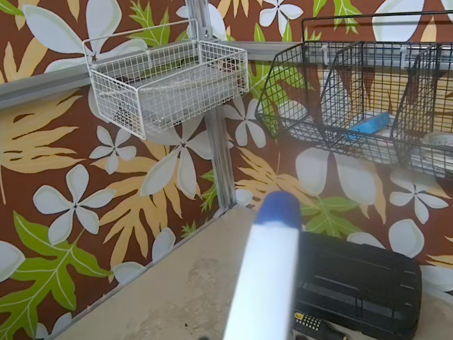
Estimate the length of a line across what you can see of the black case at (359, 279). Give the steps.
True span ≈ 14.0 cm
Edge pixels: (348, 328), (367, 245)
Span in pixels = √((367 - 348)² + (328 - 245)²) = 85 px
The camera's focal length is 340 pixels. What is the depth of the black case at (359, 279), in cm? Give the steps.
Depth = focal length · true span / span in pixels = 340 · 14.0 / 85 = 56.0 cm
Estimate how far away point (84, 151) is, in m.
0.65
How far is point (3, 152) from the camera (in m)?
0.55
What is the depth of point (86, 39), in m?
0.61
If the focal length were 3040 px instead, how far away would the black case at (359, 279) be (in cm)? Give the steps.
Depth = focal length · true span / span in pixels = 3040 · 14.0 / 85 = 500.7 cm
